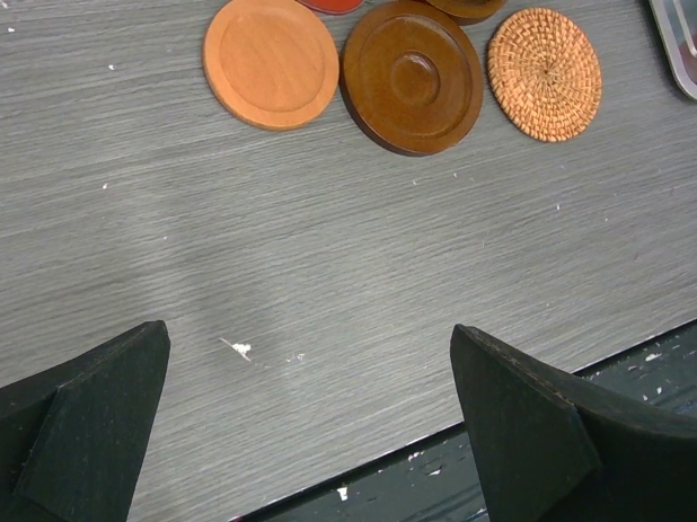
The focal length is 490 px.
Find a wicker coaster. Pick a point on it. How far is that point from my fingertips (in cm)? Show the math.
Where the fingertips would meet: at (306, 331), depth ≈ 14.9 cm
Wicker coaster: at (544, 64), depth ≈ 38.1 cm
Forward = object depth - fingertip depth = 38.1 - 14.9 = 23.2 cm
Right of the fingertips ≈ 18.3 cm
Down from the fingertips ≈ -18.1 cm
Total distance = √(forward² + right² + down²) = √(23.2² + 18.3² + (-18.1)²) = 34.7 cm
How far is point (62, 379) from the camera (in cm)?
9.5
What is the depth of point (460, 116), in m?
0.352
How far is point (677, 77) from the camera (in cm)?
41.8
